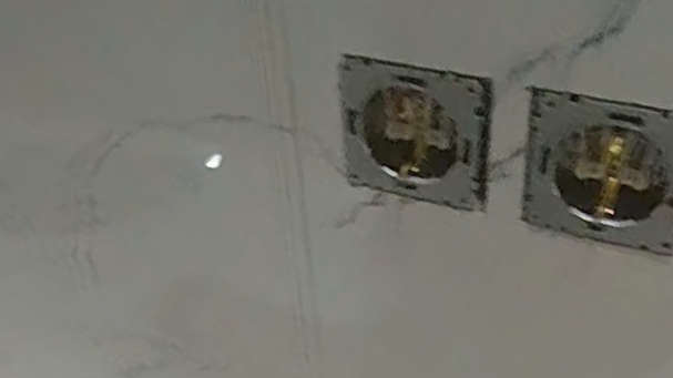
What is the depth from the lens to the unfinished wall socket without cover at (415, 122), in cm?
35.5
